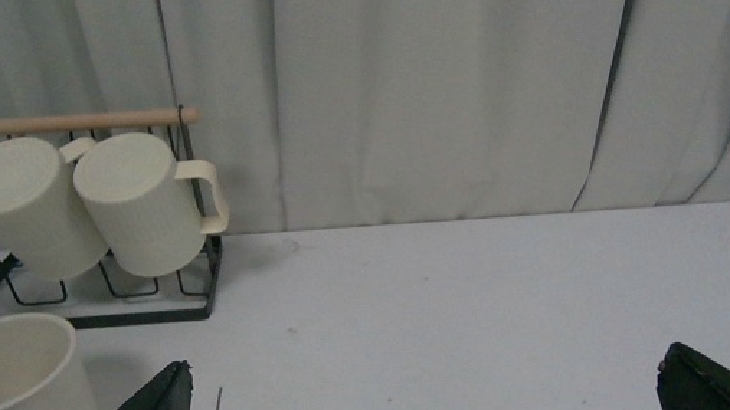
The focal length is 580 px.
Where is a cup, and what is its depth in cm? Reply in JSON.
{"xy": [131, 184], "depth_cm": 42.5}
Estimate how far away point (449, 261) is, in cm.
60.2
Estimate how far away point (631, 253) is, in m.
0.604
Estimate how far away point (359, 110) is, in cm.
55.8
